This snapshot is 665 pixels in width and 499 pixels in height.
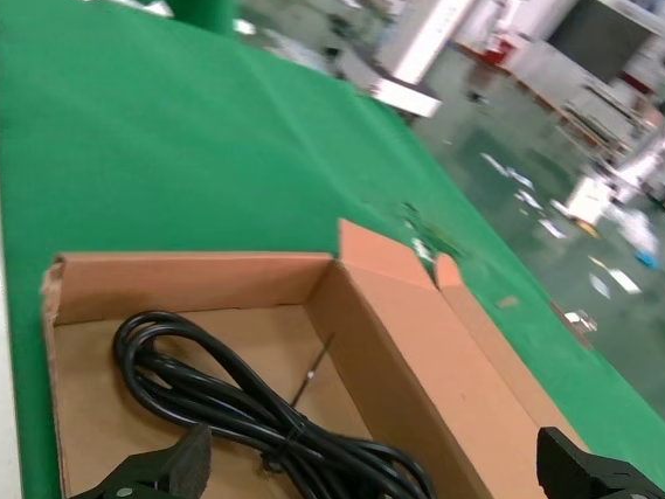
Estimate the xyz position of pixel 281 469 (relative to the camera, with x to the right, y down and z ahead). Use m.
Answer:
(-0.027, 0.115, 0.243)

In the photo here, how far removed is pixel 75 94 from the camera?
40.0 centimetres

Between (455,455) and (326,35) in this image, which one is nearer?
(455,455)

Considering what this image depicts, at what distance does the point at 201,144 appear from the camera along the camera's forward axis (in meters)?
0.446

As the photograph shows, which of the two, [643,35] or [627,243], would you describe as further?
[643,35]

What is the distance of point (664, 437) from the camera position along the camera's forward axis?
0.479 m

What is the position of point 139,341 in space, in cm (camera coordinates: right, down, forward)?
(-9.9, 4.8, 24.0)

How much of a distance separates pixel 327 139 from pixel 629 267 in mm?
3637

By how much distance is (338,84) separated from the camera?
0.795 metres

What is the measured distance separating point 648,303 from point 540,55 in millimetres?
3388

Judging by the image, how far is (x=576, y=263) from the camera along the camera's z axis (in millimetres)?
3020

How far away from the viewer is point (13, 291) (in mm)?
246

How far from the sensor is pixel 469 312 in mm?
468

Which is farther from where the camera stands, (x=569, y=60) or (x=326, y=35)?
(x=569, y=60)

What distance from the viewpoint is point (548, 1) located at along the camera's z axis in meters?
5.124

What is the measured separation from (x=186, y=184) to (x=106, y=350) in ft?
0.586

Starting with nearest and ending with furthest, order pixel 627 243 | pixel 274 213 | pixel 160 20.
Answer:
pixel 274 213, pixel 160 20, pixel 627 243

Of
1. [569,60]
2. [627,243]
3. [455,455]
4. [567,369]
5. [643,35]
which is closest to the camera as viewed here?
[455,455]

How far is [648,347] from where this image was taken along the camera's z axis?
2.615 meters

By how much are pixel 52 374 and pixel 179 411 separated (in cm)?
6.1

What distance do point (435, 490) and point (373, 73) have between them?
9.286ft

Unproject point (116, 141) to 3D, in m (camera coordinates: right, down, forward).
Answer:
(-0.179, -0.089, 0.382)

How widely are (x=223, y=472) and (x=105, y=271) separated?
0.393 ft
